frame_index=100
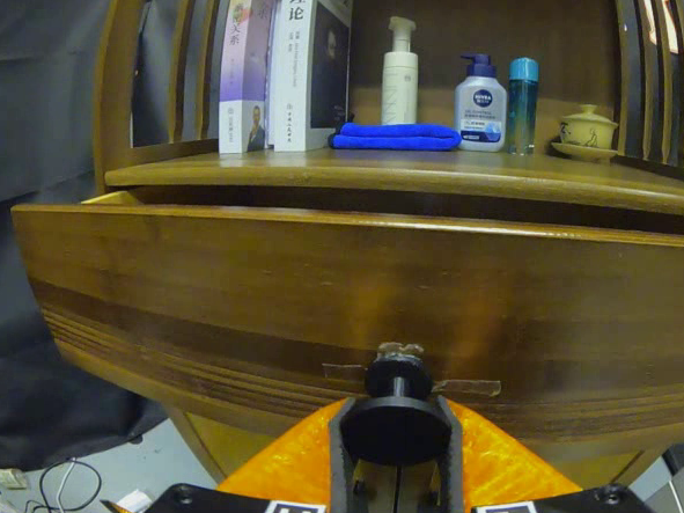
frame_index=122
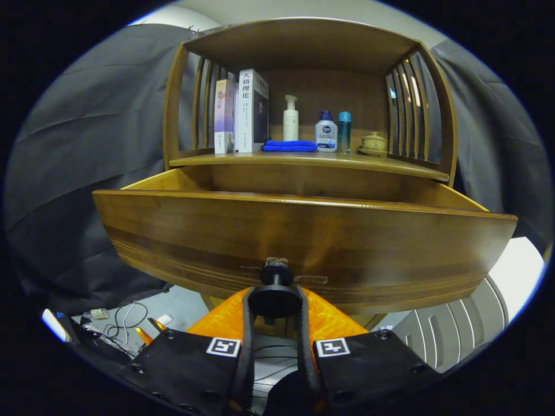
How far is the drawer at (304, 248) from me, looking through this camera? ~14.1 centimetres
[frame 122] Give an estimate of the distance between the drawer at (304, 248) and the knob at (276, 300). ~5.0 centimetres
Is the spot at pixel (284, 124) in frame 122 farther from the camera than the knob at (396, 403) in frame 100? yes
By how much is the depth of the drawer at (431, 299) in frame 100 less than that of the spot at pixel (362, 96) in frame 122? 34.3 centimetres
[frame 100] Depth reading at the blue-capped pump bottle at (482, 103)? ~38.1 centimetres
